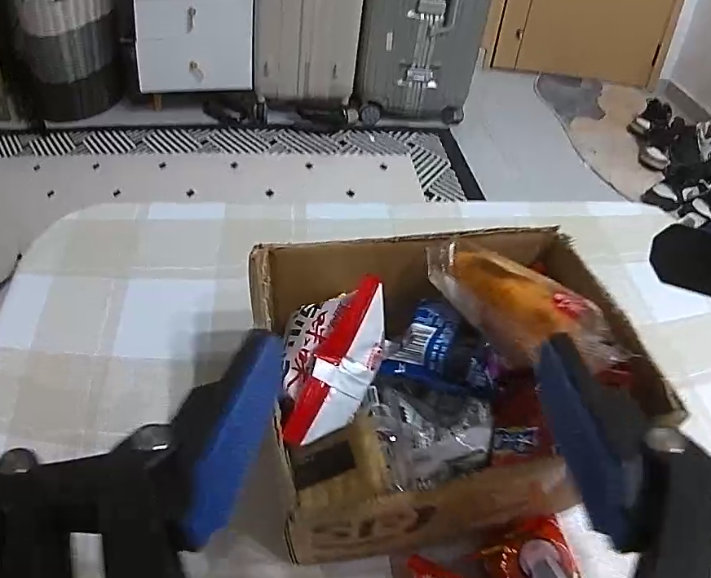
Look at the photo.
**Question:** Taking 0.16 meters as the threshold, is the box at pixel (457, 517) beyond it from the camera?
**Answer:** yes

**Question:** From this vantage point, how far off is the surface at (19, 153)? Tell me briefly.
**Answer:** Close to 1.30 meters.

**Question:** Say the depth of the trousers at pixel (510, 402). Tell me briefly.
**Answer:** I can't tell, because I don't see any trousers.

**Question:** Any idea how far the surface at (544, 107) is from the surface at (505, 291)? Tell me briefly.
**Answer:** That's roughly 1.85 meters.

